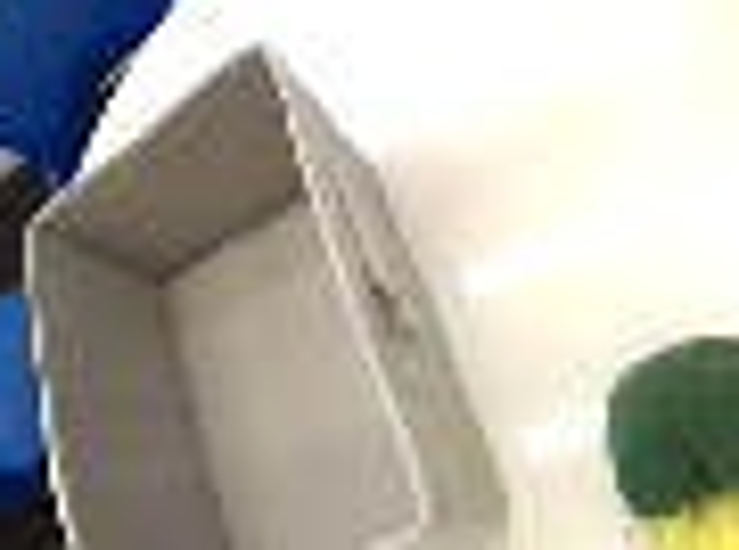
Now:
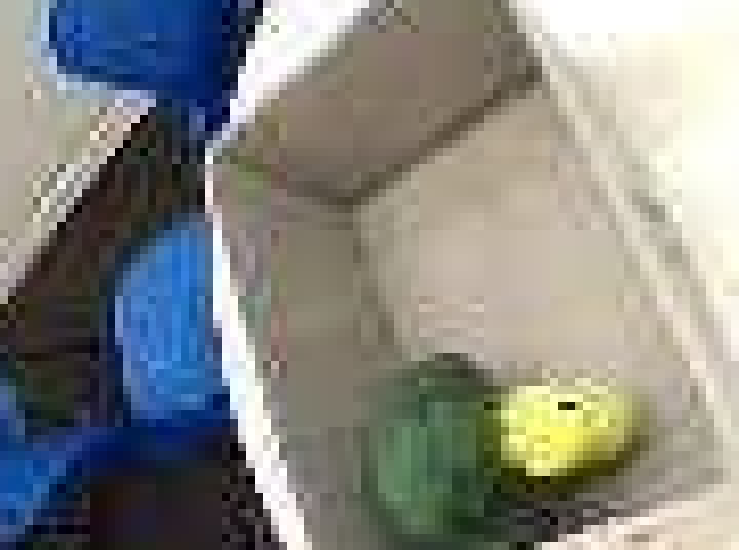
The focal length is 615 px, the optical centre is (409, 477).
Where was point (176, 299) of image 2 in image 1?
[15, 356]
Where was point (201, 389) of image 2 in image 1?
[28, 449]
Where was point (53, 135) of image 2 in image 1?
out of view
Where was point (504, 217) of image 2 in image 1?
[292, 301]
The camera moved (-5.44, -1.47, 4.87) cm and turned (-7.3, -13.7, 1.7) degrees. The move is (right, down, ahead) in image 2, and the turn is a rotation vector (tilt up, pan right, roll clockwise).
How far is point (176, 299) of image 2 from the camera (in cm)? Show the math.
Same point in image 1: (15, 356)
Lens distortion: too large to triangulate
Estimated depth ~ 118.1 cm
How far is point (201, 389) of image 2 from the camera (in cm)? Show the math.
Same point in image 1: (28, 449)
Lens distortion: too large to triangulate
Estimated depth ~ 112.2 cm
